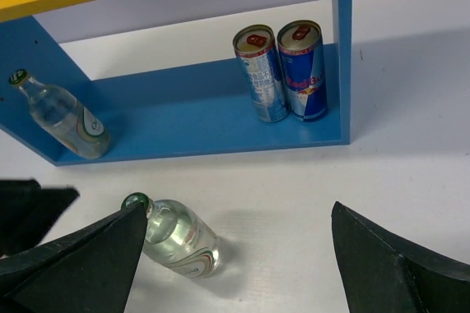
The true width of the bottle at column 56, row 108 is 2.5 inches.
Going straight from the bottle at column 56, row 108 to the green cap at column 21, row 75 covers 2.3 inches.
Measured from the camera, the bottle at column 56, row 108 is 18.0 inches away.
